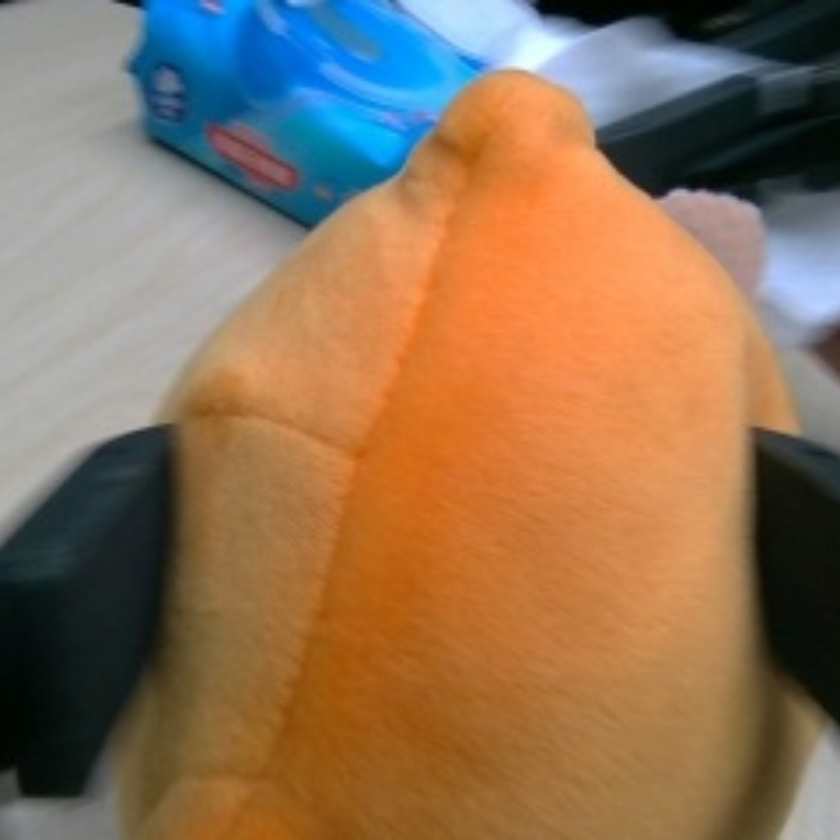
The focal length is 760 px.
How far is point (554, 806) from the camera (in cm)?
6.8
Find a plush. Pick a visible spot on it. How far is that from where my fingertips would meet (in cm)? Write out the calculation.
Where the fingertips would meet: pixel (449, 470), depth ≈ 11.4 cm
Plush: pixel (463, 663), depth ≈ 7.0 cm
Ahead = object depth − fingertip depth = 7.0 − 11.4 = -4.4 cm
Right of the fingertips ≈ -0.2 cm
Down from the fingertips ≈ 1.5 cm
Straight-line distance = √(ahead² + right² + down²) = √((-4.4)² + (-0.2)² + 1.5²) = 4.7 cm
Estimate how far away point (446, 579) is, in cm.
7.3
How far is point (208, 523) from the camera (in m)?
0.08
